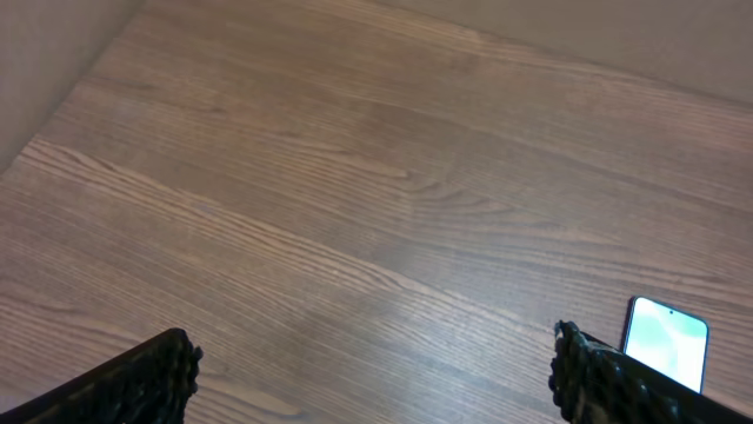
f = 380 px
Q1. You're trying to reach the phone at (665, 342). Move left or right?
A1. right

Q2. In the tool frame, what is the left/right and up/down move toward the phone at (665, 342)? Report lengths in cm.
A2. right 29.5, then down 21.7

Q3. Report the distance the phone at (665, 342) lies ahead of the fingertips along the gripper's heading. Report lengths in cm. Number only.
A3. 21.9

